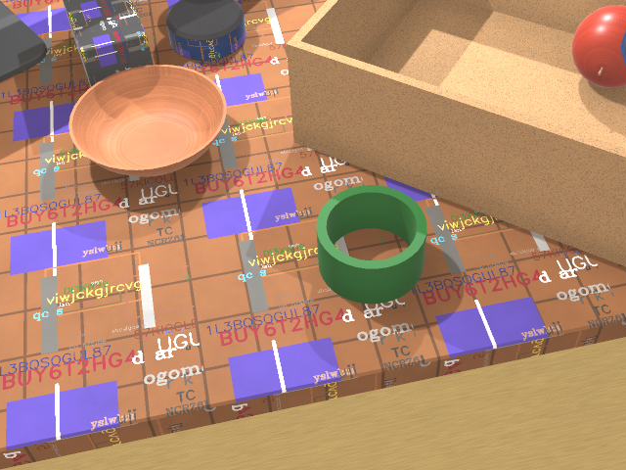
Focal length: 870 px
| farther from camera (the point at x=509, y=204 vs the bowl @ x=148, y=119) | The bowl @ x=148, y=119 |
| farther from camera (the point at x=596, y=332 vs the point at x=164, y=152) | The point at x=164, y=152 |
| farther from camera (the point at x=314, y=318 vs the box @ x=108, y=36) | The box @ x=108, y=36 |
| Distance (the point at x=164, y=152, the bowl @ x=148, y=119) | 0.05 meters |
| the point at x=479, y=197 depth (from camera) | 0.78 meters |
| depth of the point at x=295, y=45 | 0.77 meters |
